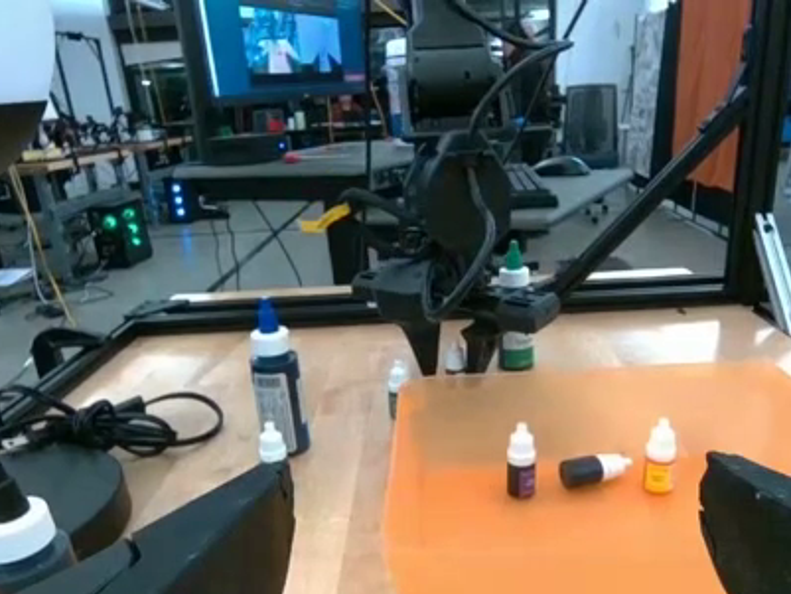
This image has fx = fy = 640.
If the small dark food coloring bottle @ column 521, row 454 slid a bit leftward in the camera's view, would the room between it and the gripper become larger or smaller?

smaller

Taking rightward in the camera view as positive, is the sideways position of the blue-topped bottle @ column 277, row 368 minus that of the gripper negative or positive?

negative

To help someone find the blue-topped bottle @ column 277, row 368, should I tell them to look right of the small dark food coloring bottle @ column 521, row 454 in the image?

no

